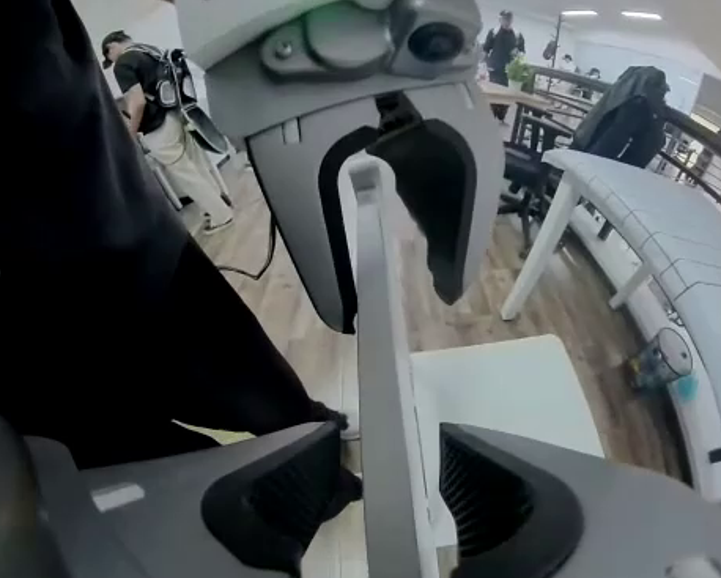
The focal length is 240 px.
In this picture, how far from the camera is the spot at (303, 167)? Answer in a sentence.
Measured from the camera, the spot at (303, 167) is 9.6cm away.
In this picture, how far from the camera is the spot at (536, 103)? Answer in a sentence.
Measured from the camera, the spot at (536, 103) is 114.9cm away.
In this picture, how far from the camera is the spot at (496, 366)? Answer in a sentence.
Measured from the camera, the spot at (496, 366) is 45.6cm away.
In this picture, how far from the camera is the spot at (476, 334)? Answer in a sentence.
Measured from the camera, the spot at (476, 334) is 95.1cm away.
